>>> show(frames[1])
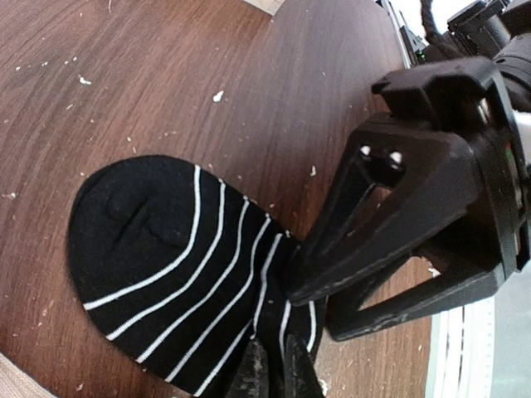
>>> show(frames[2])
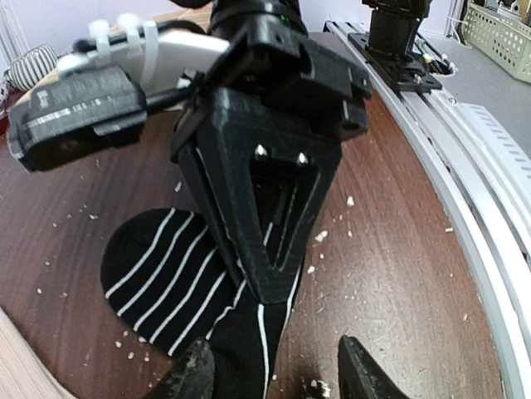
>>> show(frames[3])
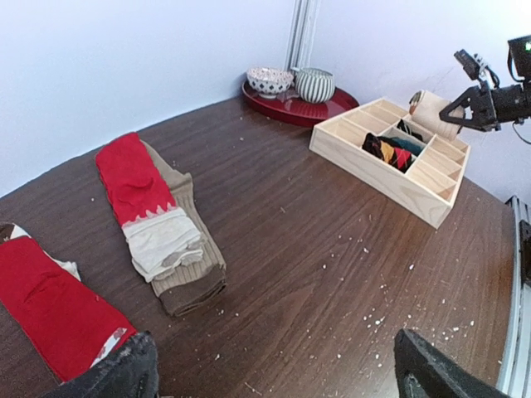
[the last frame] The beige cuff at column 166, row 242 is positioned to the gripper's left.
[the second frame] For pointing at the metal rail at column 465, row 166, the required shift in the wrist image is up.
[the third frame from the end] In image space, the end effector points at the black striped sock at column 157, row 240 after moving up.
